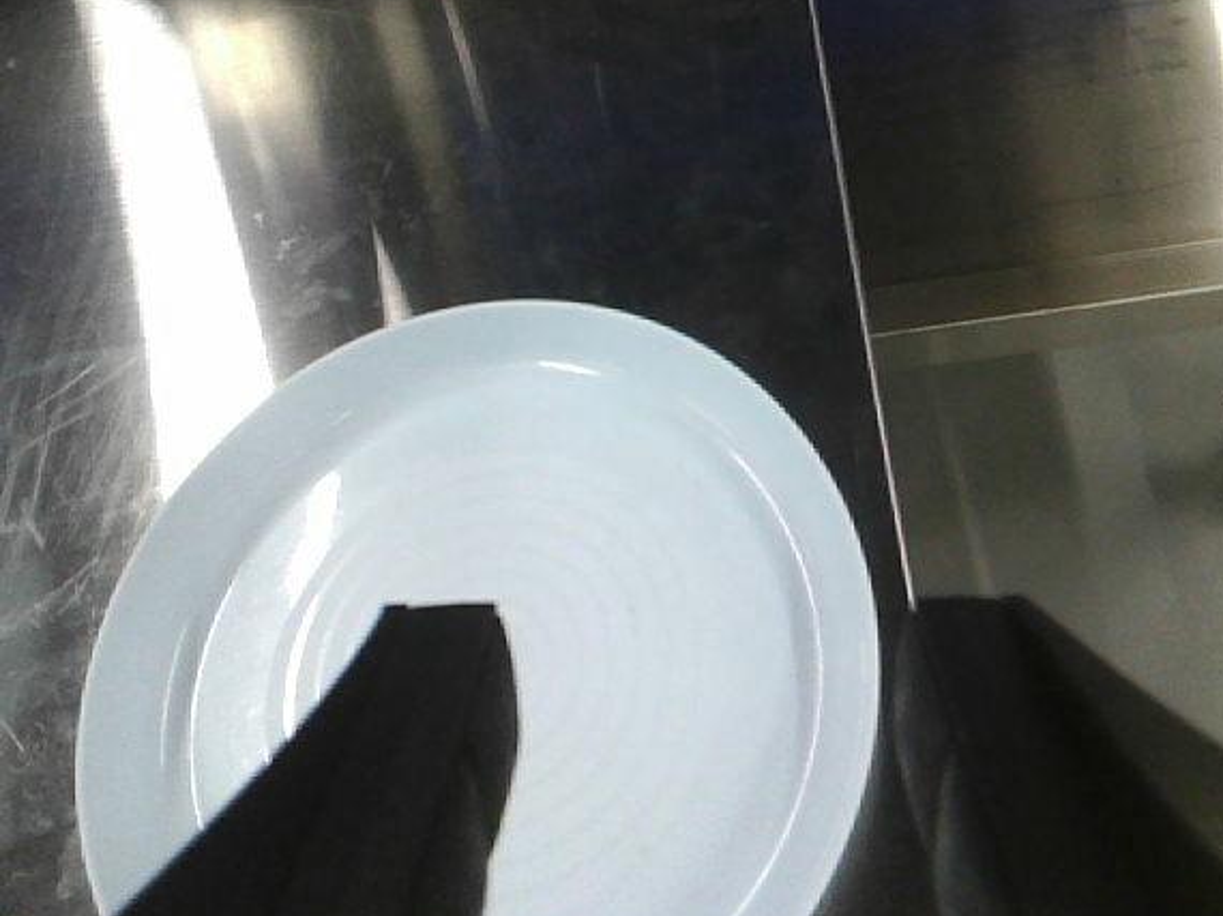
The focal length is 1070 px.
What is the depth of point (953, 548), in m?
1.09
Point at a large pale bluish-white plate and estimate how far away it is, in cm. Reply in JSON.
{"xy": [561, 464], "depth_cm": 28.1}
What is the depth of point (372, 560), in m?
0.28
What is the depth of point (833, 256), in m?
0.30
